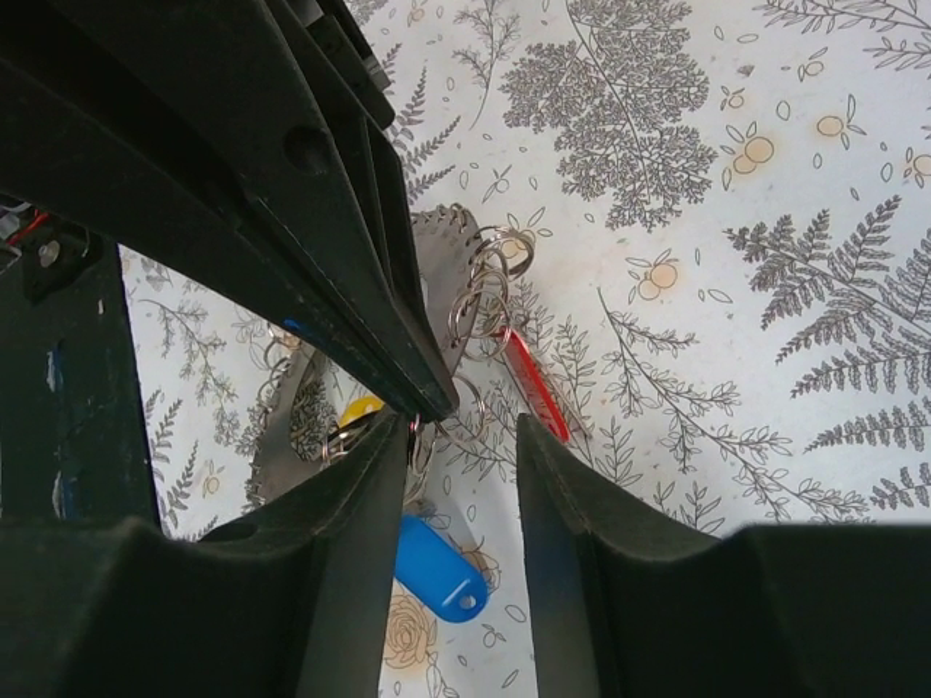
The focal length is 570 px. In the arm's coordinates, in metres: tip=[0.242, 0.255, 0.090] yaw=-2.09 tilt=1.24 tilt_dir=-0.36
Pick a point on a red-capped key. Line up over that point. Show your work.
Red-capped key: pixel (518, 356)
Where the gripper would land: (546, 467)
Gap right in the image ≈ -0.008 m
Gap up in the image ≈ 0.044 m
Image right, in the arm's axes = (cos(yaw), sin(yaw)) = (cos(-2.09), sin(-2.09)) = (-0.496, -0.868)
Image up, in the arm's axes = (-sin(yaw), cos(yaw)) = (0.868, -0.496)
Move = gap right · image right + gap up · image up = -0.008 · (-0.496, -0.868) + 0.044 · (0.868, -0.496) = (0.042, -0.015) m
Goal = tip + move = (0.242, 0.255) + (0.042, -0.015) = (0.284, 0.240) m
Distance to move = √(0.042² + (-0.015)²) = 0.045 m
Lined up before moving (within 0.02 m)? 0.045 ≥ 0.02, so no
